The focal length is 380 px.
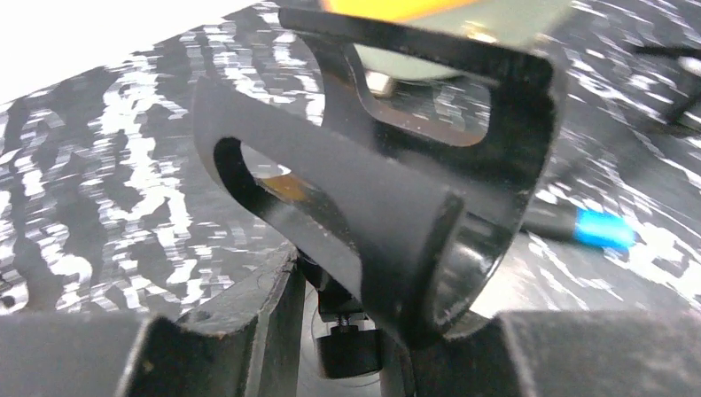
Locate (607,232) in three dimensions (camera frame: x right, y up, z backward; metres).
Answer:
(0.182, -0.024, -0.272)

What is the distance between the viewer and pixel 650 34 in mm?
367

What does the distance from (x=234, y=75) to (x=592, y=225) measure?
0.351 meters

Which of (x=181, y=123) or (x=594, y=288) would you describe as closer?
(x=594, y=288)

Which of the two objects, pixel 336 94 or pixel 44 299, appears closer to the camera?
pixel 336 94

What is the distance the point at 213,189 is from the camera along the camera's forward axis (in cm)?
33.8

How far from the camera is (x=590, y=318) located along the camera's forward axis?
33 millimetres

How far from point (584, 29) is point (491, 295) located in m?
0.288

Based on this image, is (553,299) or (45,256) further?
(45,256)

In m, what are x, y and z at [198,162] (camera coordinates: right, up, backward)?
(-0.141, 0.033, -0.353)

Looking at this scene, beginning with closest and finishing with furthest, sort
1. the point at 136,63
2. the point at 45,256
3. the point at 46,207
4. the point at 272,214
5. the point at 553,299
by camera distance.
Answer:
the point at 272,214 → the point at 553,299 → the point at 45,256 → the point at 46,207 → the point at 136,63

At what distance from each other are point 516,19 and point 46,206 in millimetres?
444

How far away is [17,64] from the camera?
409mm

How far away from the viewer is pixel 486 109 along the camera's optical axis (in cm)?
34.8

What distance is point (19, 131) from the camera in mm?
393

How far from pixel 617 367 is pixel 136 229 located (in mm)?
362

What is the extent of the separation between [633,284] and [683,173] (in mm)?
108

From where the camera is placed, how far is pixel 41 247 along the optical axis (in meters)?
0.329

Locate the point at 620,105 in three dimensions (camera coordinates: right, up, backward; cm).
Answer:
(23.7, 8.2, -33.5)

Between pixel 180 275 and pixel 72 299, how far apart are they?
0.092m

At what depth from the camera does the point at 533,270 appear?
11.04 inches

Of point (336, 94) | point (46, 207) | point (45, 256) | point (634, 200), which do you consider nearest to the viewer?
point (336, 94)

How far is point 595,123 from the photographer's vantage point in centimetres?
33.0
